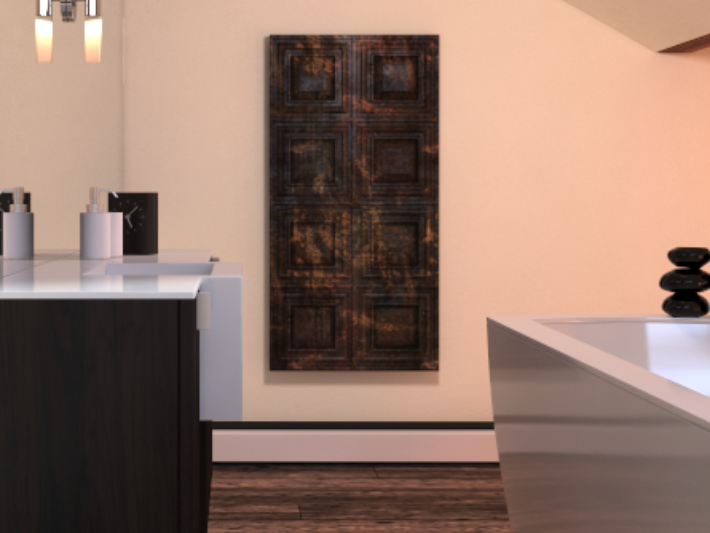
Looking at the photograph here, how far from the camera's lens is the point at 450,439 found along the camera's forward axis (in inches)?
208

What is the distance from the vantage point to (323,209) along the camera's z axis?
5.37 m

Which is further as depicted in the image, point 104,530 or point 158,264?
point 158,264

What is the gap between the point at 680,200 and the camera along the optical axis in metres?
5.54

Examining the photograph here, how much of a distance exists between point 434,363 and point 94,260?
2.41 m

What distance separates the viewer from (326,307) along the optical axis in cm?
540

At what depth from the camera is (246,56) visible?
5.38 meters

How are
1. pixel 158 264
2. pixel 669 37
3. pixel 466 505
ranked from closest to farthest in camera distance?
pixel 158 264, pixel 466 505, pixel 669 37

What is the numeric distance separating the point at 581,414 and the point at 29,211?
1.23 meters

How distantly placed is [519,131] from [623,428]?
2892 millimetres

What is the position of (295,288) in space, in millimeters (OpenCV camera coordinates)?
(-226, 81, 5374)

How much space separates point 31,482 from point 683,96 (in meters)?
3.90

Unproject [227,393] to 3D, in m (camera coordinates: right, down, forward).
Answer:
(-0.24, 0.24, 2.63)

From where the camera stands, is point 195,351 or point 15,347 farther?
point 195,351

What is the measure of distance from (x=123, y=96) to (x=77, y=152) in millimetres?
1611

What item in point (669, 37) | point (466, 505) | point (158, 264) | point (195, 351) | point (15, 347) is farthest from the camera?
point (669, 37)

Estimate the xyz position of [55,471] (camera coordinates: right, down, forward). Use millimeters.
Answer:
(-470, 322, 2200)

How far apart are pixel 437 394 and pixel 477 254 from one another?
0.56m

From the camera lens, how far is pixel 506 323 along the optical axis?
12.8 feet

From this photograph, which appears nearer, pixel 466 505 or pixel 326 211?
pixel 466 505

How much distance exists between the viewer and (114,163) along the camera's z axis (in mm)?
4930

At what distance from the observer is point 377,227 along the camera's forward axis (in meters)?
5.39

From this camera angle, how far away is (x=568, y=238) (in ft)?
18.1
